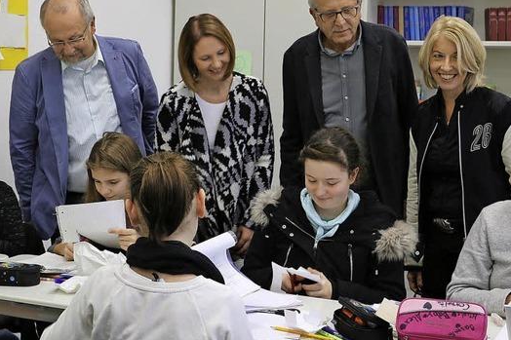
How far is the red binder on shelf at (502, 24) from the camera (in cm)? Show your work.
Edge pixels: (502, 7), (502, 40)
True span: about 22.3 cm
Apparent span = 40 - 7 = 33 px
Focal length: about 800 px
Distance = focal length * true span / apparent span = 800 * 22.3 / 33 = 540.6 cm
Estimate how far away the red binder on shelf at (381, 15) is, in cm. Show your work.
Edge pixels: (381, 5), (380, 23)
True span: about 13.2 cm
Apparent span = sqrt((381 - 380)^2 + (23 - 5)^2) = 18 px
Distance = focal length * true span / apparent span = 800 * 13.2 / 18 = 586.7 cm
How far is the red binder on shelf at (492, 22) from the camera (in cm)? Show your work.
Edge pixels: (491, 7), (491, 41)
True span: about 22.5 cm
Apparent span = 41 - 7 = 34 px
Distance = focal length * true span / apparent span = 800 * 22.5 / 34 = 529.4 cm
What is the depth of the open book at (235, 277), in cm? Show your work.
Edge pixels: (208, 239), (280, 310)
True span: about 32.2 cm
Apparent span = sqrt((280 - 208)^2 + (310 - 239)^2) = 101 px
Distance = focal length * true span / apparent span = 800 * 32.2 / 101 = 255.0 cm
